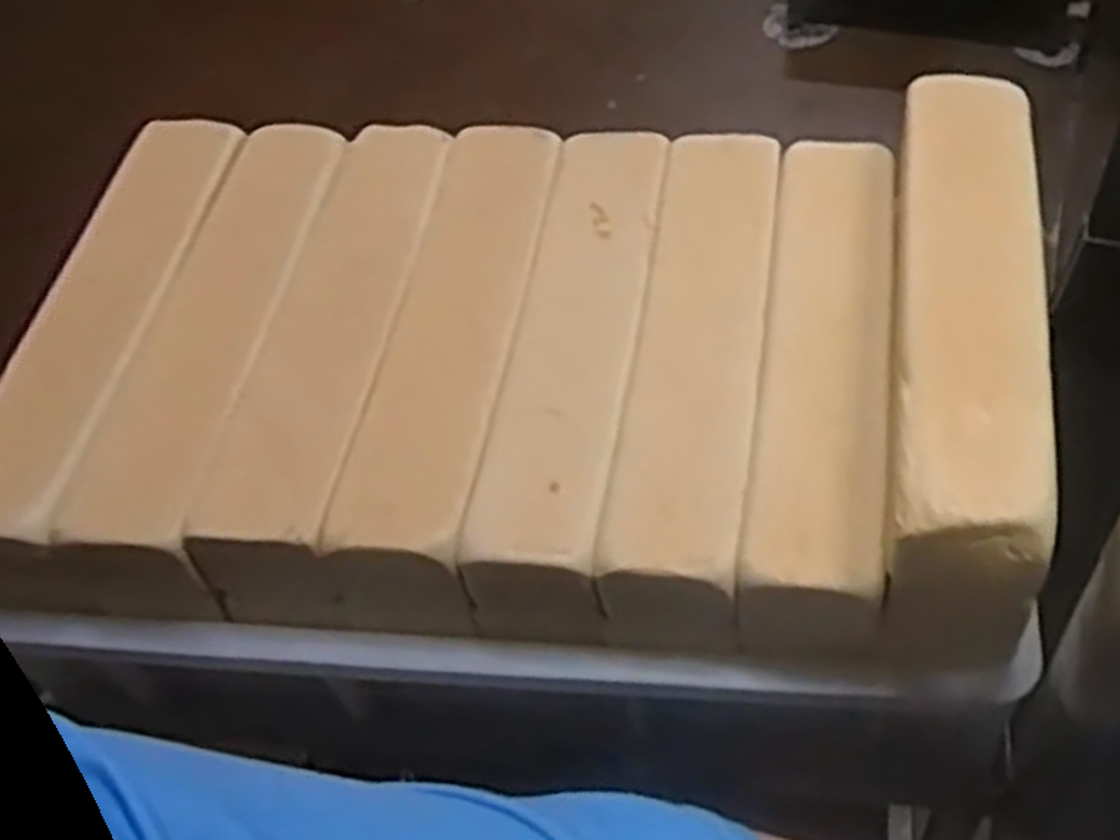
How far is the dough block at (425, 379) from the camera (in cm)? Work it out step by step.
Opposite edges: (479, 126), (387, 629)
Physical span ~ 33.0 cm
Span in pixels = sqrt((479 - 387)**2 + (629 - 126)**2) = 511 px
Focal length ~ 1130 px
Depth = focal length * physical span / span in pixels = 1130 * 33.0 / 511 = 73.0 cm
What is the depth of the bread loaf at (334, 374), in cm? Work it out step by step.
Opposite edges: (362, 131), (258, 621)
Physical span ~ 32.5 cm
Span in pixels = sqrt((362 - 258)**2 + (621 - 131)**2) = 501 px
Depth = focal length * physical span / span in pixels = 1130 * 32.5 / 501 = 73.3 cm
